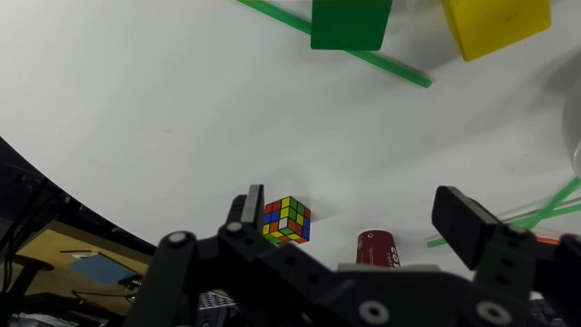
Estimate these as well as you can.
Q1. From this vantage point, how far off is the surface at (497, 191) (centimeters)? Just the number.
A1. 41.1

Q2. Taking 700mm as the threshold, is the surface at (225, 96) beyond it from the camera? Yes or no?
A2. no

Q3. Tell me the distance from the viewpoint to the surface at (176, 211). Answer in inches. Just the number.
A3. 21.5

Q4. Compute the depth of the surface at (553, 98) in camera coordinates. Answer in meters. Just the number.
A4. 0.291

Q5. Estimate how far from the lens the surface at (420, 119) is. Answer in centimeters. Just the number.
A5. 32.6

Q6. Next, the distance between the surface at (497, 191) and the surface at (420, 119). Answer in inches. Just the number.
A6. 7.2

